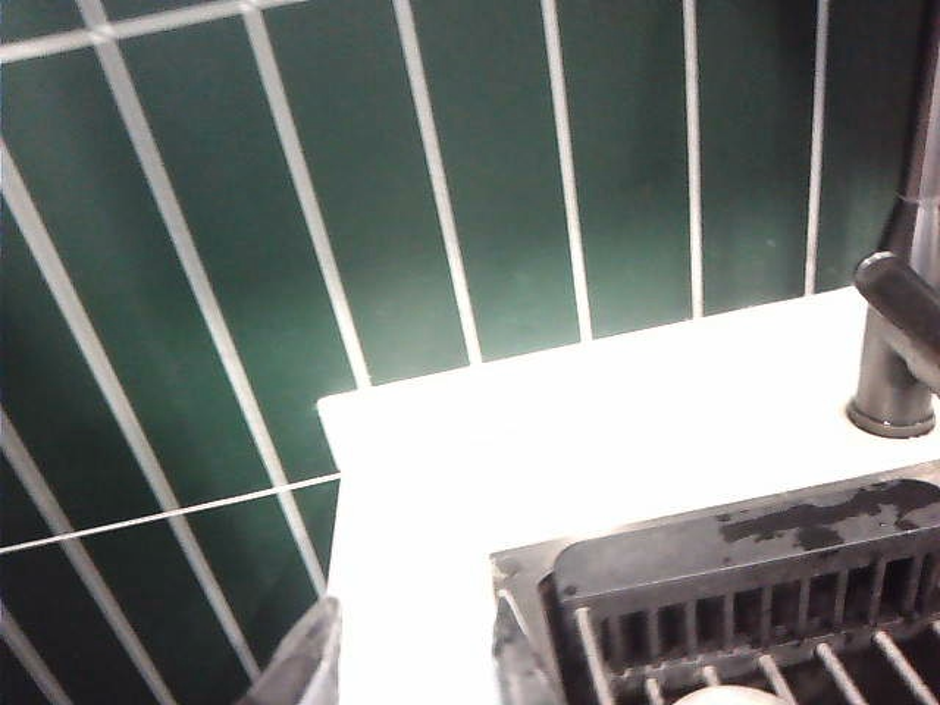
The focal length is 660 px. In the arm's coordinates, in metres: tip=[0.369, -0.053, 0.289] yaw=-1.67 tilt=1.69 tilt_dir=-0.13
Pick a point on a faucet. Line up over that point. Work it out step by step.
Faucet: pixel (899, 279)
Spot straight below the gripper: below the image
Gap right in the image ≈ 0.186 m
Gap up in the image ≈ 0.211 m
Image right, in the arm's axes = (cos(yaw), sin(yaw)) = (cos(-1.67), sin(-1.67)) = (-0.099, -0.995)
Image up, in the arm's axes = (-sin(yaw), cos(yaw)) = (0.995, -0.099)
Move = gap right · image right + gap up · image up = 0.186 · (-0.099, -0.995) + 0.211 · (0.995, -0.099) = (0.192, -0.206) m
New position = tip + move = (0.369, -0.053) + (0.192, -0.206) = (0.561, -0.259) m
Distance to move = √(0.192² + (-0.206)²) = 0.282 m
Lined up already (within 0.02 m)? 0.282 ≥ 0.02, so no
